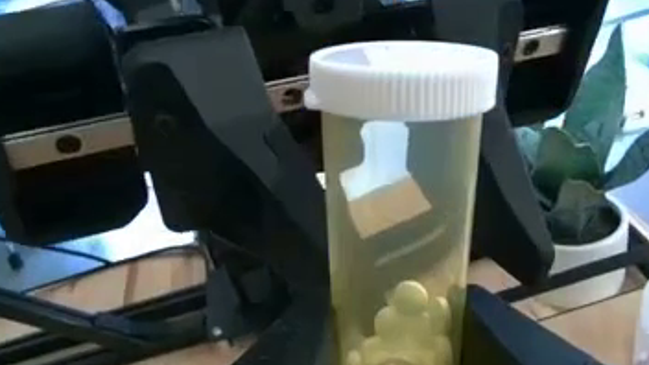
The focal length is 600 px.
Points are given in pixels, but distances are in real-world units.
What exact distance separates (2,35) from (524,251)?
4.97 inches

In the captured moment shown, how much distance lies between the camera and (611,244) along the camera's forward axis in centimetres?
51.0

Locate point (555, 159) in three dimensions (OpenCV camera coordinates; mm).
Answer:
(177, -17, 450)

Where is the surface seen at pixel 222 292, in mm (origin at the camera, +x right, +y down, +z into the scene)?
(-109, 118, 637)

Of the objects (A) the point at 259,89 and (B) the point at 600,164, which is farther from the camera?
(B) the point at 600,164

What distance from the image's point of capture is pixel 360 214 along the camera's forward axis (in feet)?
0.289

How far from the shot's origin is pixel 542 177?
0.467 meters

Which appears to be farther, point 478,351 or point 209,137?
point 209,137

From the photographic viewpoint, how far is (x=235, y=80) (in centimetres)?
13.7

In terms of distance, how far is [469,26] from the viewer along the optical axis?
16.8 centimetres

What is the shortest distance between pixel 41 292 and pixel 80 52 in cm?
70.0

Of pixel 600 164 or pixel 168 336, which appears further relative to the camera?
pixel 168 336

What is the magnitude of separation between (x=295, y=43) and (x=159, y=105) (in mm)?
42

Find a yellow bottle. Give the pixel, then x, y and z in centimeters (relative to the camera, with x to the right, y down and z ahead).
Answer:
(399,286), at (1.1, 1.6, 8.9)

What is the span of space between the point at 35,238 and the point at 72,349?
0.537m

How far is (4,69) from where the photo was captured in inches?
5.36

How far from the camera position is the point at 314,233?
12.8 centimetres

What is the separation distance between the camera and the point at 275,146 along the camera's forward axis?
134mm
